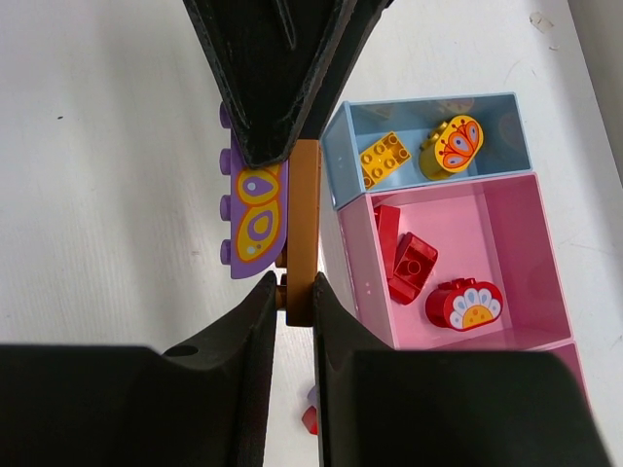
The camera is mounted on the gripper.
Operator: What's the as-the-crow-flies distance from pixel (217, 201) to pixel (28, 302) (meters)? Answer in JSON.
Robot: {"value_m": 0.166}
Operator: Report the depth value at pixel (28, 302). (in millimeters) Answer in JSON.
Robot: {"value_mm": 294}
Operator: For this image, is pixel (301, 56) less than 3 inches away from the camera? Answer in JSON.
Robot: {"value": false}
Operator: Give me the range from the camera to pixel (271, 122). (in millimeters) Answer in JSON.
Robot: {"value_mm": 114}
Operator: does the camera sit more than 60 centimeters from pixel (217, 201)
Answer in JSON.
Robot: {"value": false}
